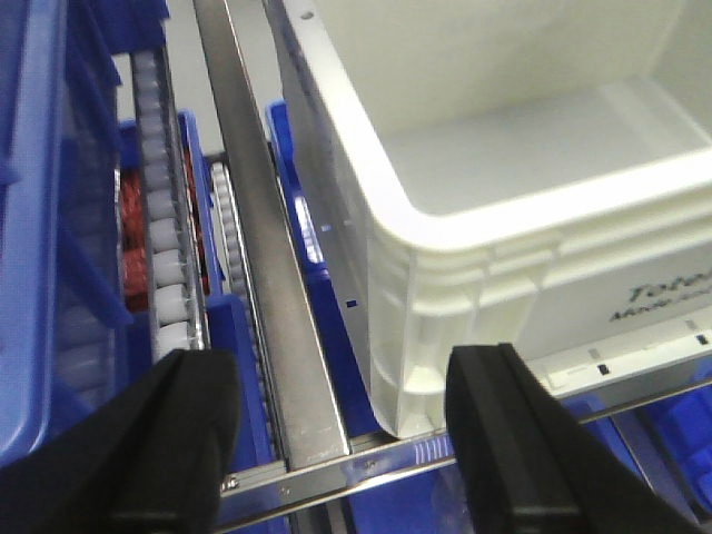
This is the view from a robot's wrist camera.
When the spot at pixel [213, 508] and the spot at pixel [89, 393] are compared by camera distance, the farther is the spot at pixel [89, 393].
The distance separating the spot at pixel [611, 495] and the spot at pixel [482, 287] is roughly 13.6 cm.
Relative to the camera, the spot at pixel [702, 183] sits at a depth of 18.7 cm.
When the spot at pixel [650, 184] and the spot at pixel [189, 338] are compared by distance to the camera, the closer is the spot at pixel [650, 184].
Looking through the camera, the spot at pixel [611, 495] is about 7.2 cm away.
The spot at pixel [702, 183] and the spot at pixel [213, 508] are 18.4 cm apart.
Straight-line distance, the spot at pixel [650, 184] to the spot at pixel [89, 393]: 30.8 cm.
